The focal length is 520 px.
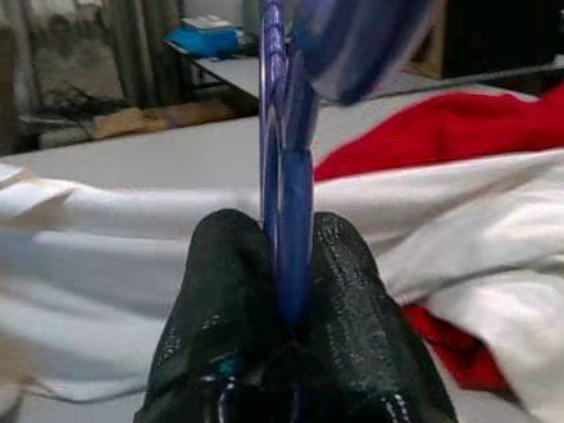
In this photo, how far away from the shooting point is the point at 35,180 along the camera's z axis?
21.0 cm

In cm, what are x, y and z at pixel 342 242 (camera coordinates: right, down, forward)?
(0.9, 0.5, 7.8)

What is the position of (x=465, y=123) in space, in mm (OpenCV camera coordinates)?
(150, -73, 443)

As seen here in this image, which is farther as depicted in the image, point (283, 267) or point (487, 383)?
point (487, 383)

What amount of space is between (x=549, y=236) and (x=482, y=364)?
0.08m

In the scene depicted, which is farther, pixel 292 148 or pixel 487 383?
pixel 487 383

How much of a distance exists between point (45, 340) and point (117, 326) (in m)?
0.04

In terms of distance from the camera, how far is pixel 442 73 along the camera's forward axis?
0.98 meters

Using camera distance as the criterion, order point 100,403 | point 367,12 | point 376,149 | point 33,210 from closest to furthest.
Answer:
point 367,12 → point 33,210 → point 100,403 → point 376,149

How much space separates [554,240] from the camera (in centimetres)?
28.3

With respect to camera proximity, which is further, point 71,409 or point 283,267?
point 71,409

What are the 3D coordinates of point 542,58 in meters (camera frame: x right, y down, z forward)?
(0.495, -0.293, 1.033)

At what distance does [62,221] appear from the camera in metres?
0.22

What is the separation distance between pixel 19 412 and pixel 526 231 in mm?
280

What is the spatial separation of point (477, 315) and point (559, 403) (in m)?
0.05

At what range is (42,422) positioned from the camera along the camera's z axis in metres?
0.25

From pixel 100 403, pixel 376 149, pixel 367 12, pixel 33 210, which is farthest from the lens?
pixel 376 149

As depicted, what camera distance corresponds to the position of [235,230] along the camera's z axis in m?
0.08

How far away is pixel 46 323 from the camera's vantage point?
25.1 centimetres

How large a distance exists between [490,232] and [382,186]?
0.07 meters

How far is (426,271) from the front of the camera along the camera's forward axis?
29.8cm

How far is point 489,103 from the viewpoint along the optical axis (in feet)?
1.48

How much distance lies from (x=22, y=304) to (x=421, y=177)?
0.24 m
